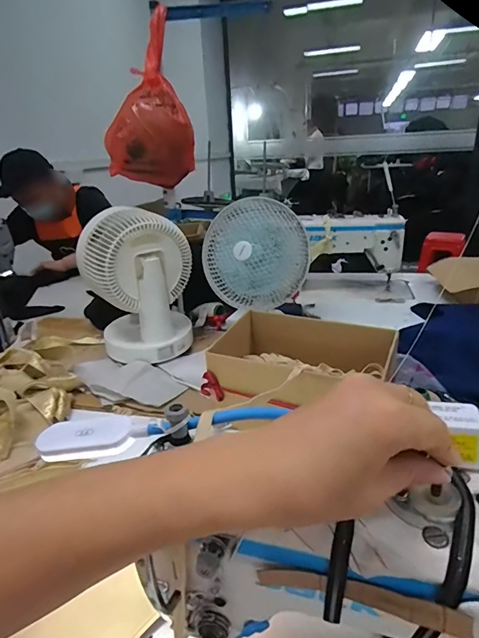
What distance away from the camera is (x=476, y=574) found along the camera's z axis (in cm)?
21.5

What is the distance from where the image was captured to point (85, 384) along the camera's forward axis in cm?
78.4

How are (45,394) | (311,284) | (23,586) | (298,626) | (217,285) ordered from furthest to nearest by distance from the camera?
(311,284) → (217,285) → (45,394) → (298,626) → (23,586)

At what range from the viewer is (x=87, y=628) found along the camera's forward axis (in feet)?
1.314

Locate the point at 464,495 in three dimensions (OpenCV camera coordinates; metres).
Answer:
(0.138, 0.108, 0.249)

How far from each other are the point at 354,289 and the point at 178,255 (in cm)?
65.3

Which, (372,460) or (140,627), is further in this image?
(140,627)

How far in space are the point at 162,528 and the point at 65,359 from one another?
2.577 ft

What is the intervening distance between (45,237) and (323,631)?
73.43 inches

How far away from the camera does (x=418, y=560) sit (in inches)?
8.83

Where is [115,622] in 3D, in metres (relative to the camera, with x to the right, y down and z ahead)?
(-0.121, 0.296, 0.405)

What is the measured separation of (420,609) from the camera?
0.225 metres

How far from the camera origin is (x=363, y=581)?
0.768ft

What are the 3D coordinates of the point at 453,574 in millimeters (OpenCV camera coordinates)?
(114, 137, 218)

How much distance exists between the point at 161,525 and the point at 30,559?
59mm

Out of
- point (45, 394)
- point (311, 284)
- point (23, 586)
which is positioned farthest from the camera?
point (311, 284)

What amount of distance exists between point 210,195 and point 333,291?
21.39 inches

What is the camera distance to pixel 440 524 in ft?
0.780

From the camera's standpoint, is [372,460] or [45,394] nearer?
[372,460]

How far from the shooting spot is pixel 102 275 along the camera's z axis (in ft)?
2.644

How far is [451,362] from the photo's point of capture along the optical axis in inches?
33.44

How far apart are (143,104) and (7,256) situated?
94.6 cm

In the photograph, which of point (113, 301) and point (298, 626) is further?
point (113, 301)
